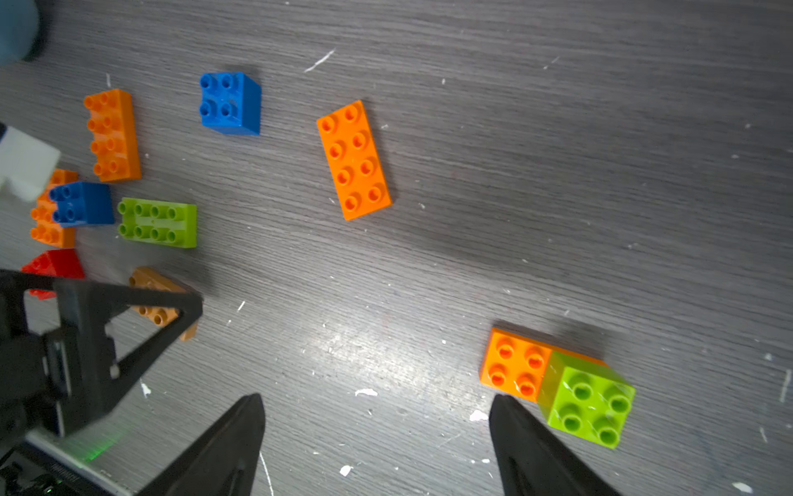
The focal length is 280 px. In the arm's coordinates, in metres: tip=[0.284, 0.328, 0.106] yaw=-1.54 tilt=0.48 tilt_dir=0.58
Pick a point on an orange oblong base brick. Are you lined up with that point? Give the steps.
Orange oblong base brick: at (345, 131)
Spot straight below the gripper: (423, 324)
Gap right in the picture: about -0.049 m
Gap up in the picture: about 0.115 m
Picture right, in the arm's axes = (cos(yaw), sin(yaw)) = (cos(-1.54), sin(-1.54)) = (0.031, -1.000)
Picture up, in the arm's axes = (-sin(yaw), cos(yaw)) = (1.000, 0.031)
Move = gap right * picture right + gap up * picture up = -0.049 * (0.031, -1.000) + 0.115 * (1.000, 0.031) = (0.113, 0.053) m
New position = tip + move = (0.284, 0.328) + (0.113, 0.053) = (0.397, 0.381) m
Distance to move = sqrt(0.113^2 + 0.053^2) = 0.125 m
Lined up (within 0.02 m)? 0.125 >= 0.02, so no
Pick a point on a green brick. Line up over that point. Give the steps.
Green brick: at (161, 222)
Spot straight below the gripper: (423, 324)
Gap right in the picture: about -0.204 m
Gap up in the picture: about 0.061 m
Picture right, in the arm's axes = (cos(yaw), sin(yaw)) = (cos(-1.54), sin(-1.54)) = (0.031, -1.000)
Picture up, in the arm's axes = (-sin(yaw), cos(yaw)) = (1.000, 0.031)
Move = gap right * picture right + gap up * picture up = -0.204 * (0.031, -1.000) + 0.061 * (1.000, 0.031) = (0.055, 0.206) m
New position = tip + move = (0.284, 0.328) + (0.055, 0.206) = (0.339, 0.534) m
Distance to move = sqrt(0.055^2 + 0.206^2) = 0.213 m
Lined up before the move (within 0.02 m)? 0.213 >= 0.02, so no
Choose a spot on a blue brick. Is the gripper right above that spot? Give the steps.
Blue brick: at (229, 109)
Spot straight below the gripper: (423, 324)
Gap right in the picture: about -0.120 m
Gap up in the picture: about 0.128 m
Picture right, in the arm's axes = (cos(yaw), sin(yaw)) = (cos(-1.54), sin(-1.54)) = (0.031, -1.000)
Picture up, in the arm's axes = (-sin(yaw), cos(yaw)) = (1.000, 0.031)
Move = gap right * picture right + gap up * picture up = -0.120 * (0.031, -1.000) + 0.128 * (1.000, 0.031) = (0.124, 0.124) m
New position = tip + move = (0.284, 0.328) + (0.124, 0.124) = (0.408, 0.452) m
Distance to move = sqrt(0.124^2 + 0.124^2) = 0.175 m
Lined up (within 0.02 m)? 0.175 >= 0.02, so no
